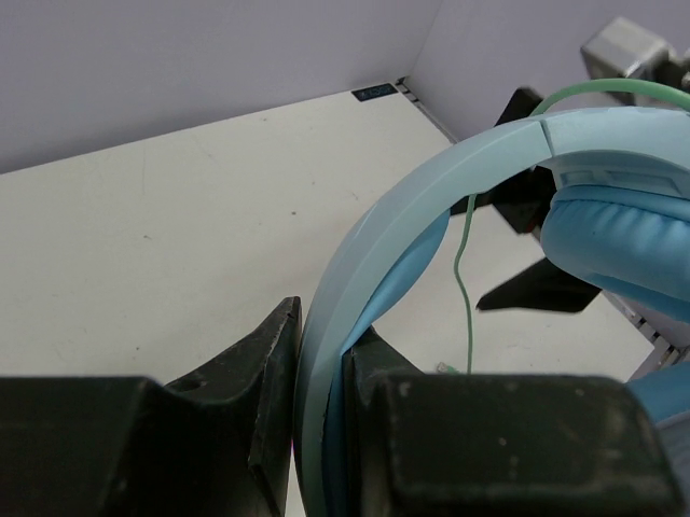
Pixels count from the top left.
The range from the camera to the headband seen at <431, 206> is 99 millimetres.
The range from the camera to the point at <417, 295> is 613 millimetres.
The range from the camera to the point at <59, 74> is 506 millimetres.
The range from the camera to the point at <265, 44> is 646 millimetres.
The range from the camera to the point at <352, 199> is 680 millimetres.
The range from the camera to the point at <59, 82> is 512 millimetres.
